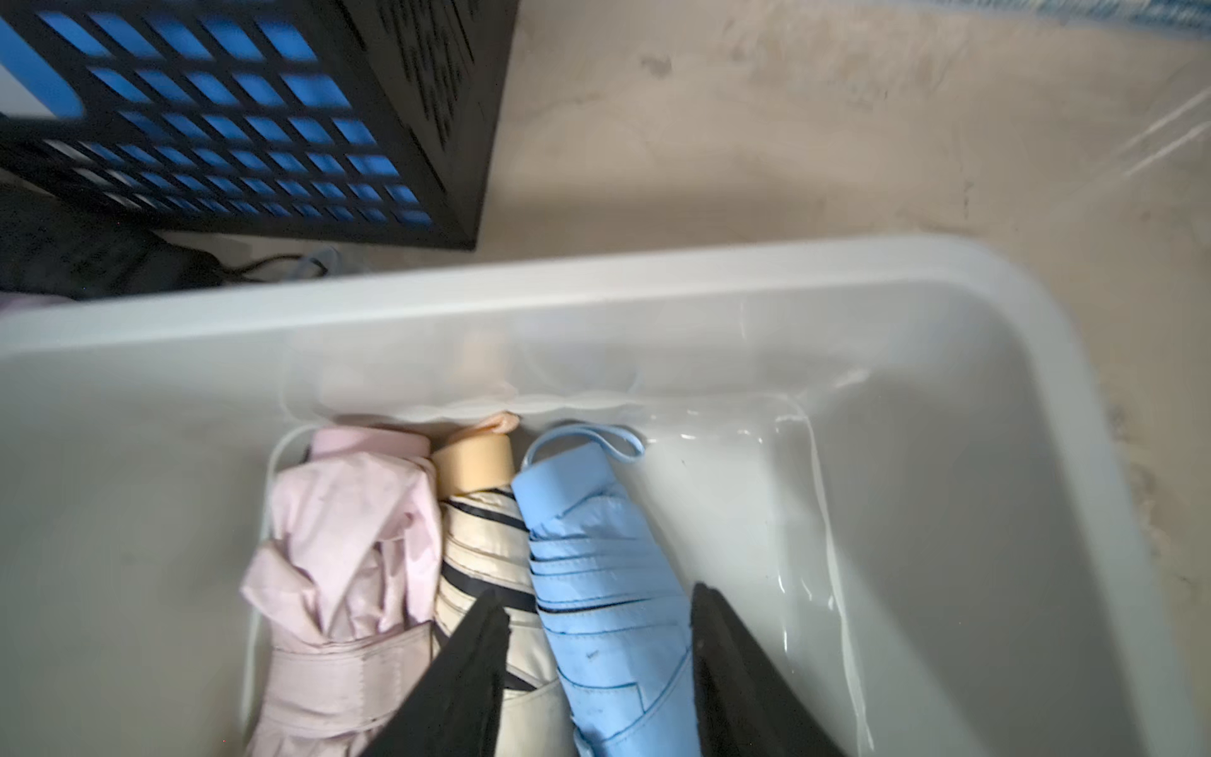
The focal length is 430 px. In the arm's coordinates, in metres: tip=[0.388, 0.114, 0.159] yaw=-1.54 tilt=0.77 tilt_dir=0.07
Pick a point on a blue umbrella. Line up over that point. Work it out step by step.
Blue umbrella: at (603, 578)
Spot straight below the gripper: (609, 571)
Error right in the image ≈ -0.002 m
Error up in the image ≈ -0.003 m
Image right, in the arm's axes = (cos(yaw), sin(yaw)) = (cos(-1.54), sin(-1.54)) = (0.031, -1.000)
Image up, in the arm's axes = (-sin(yaw), cos(yaw)) = (1.000, 0.031)
Move = error right · image right + error up · image up = -0.002 · (0.031, -1.000) + (-0.003) · (1.000, 0.031) = (-0.003, 0.002) m
Goal = tip + move = (0.388, 0.114) + (-0.003, 0.002) = (0.385, 0.116) m
Distance to move = √((-0.003)² + 0.002²) = 0.004 m
Lined up already (within 0.02 m)? 0.004 < 0.02, so yes
